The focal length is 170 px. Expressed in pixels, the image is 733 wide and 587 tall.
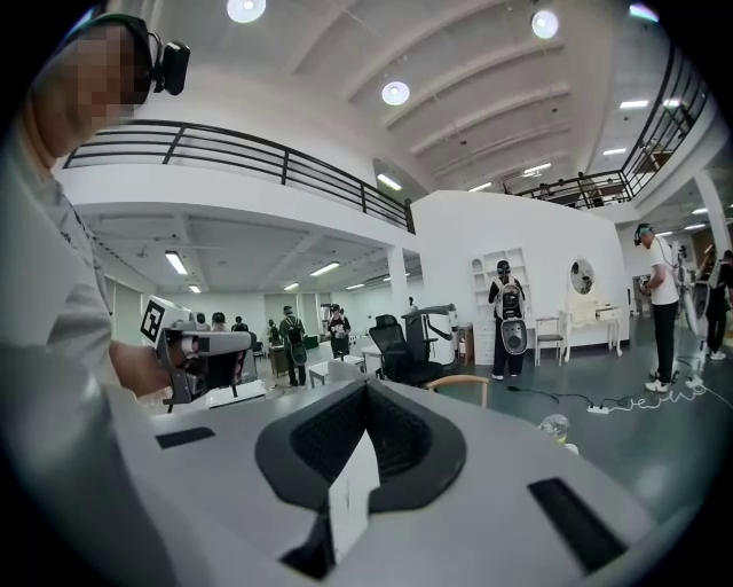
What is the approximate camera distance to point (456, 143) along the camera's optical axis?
4.306 metres

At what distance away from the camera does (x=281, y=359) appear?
153.15 inches

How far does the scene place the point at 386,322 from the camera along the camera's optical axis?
2.260 metres

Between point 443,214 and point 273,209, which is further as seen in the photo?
point 443,214

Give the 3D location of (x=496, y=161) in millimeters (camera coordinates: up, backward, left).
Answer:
(5075, -4667, -4833)

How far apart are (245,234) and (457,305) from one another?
4.061 m

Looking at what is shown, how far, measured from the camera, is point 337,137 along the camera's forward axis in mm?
2886

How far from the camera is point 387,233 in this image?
3167 mm

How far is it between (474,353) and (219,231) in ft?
14.989

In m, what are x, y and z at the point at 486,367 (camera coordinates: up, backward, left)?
(-1.153, -2.348, -1.883)

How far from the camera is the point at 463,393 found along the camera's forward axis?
5.965 feet

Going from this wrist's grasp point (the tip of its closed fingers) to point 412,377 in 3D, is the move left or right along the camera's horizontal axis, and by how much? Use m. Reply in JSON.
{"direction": "right", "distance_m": 0.451}

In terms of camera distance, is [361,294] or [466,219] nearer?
[466,219]

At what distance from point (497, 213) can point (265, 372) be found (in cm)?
652.6

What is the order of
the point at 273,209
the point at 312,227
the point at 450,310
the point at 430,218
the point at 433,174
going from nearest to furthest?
the point at 273,209 < the point at 312,227 < the point at 450,310 < the point at 430,218 < the point at 433,174

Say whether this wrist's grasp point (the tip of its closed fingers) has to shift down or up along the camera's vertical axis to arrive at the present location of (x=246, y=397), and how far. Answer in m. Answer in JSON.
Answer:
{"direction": "down", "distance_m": 0.889}

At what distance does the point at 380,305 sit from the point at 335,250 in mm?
3575

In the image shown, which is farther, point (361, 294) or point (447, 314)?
point (361, 294)

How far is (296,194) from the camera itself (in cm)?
195.6

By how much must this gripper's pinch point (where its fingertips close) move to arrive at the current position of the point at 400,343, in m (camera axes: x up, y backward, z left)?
(-0.580, -2.112, -0.426)

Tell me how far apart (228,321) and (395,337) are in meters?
6.063

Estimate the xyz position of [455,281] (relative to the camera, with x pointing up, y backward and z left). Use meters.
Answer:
(0.281, -3.274, -1.748)

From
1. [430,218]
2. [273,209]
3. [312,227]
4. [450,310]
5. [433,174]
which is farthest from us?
[433,174]

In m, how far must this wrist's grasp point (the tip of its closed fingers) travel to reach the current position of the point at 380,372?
1.608

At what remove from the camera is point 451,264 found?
3.324 metres

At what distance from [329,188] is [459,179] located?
6.326m

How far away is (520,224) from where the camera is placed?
7.778 feet
